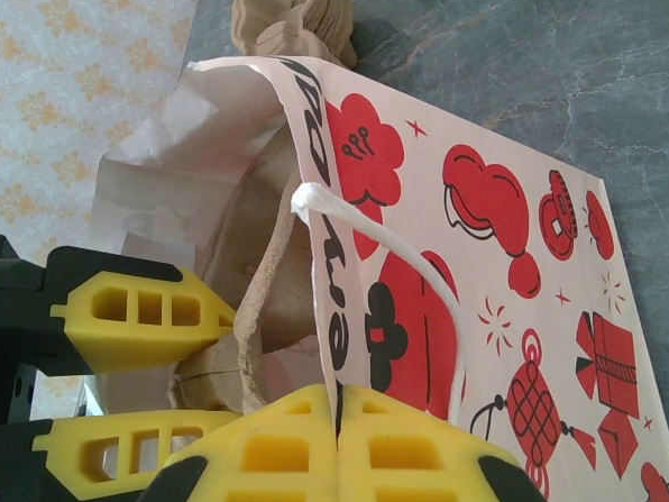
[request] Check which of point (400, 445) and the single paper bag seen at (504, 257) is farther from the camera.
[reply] The single paper bag seen at (504, 257)
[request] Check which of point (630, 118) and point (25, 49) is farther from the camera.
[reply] Point (25, 49)
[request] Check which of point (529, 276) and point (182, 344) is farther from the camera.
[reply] Point (529, 276)
